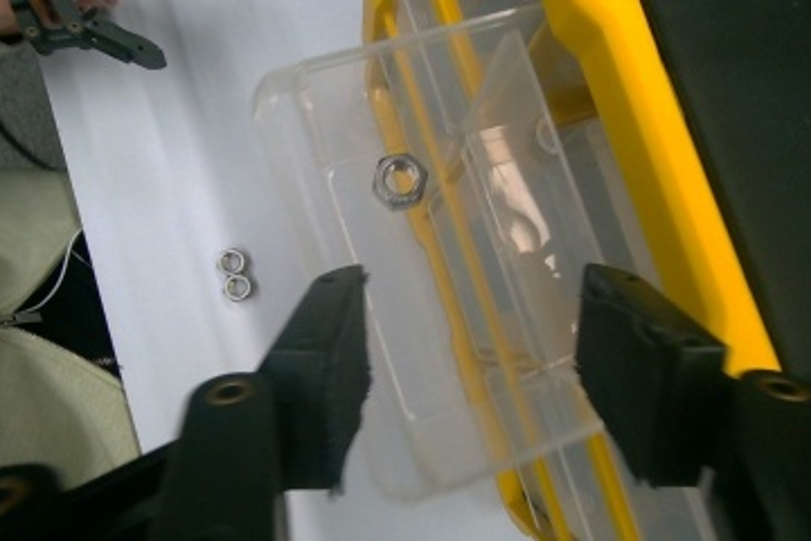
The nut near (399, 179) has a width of 2.1 cm.
